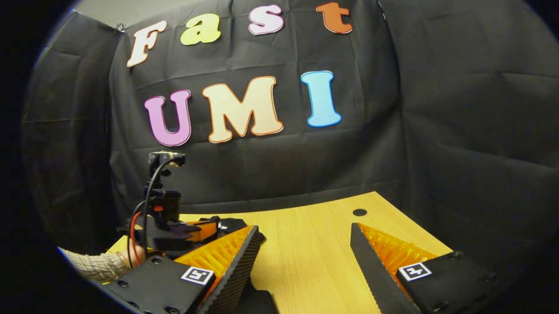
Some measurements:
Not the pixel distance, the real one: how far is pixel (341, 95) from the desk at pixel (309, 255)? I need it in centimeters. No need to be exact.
about 79 cm
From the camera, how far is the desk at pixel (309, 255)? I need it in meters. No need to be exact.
about 0.46 m
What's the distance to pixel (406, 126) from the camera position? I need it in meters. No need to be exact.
about 0.89 m
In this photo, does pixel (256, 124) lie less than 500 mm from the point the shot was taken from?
no
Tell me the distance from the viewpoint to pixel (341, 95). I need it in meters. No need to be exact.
about 0.87 m
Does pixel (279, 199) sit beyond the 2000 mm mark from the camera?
no
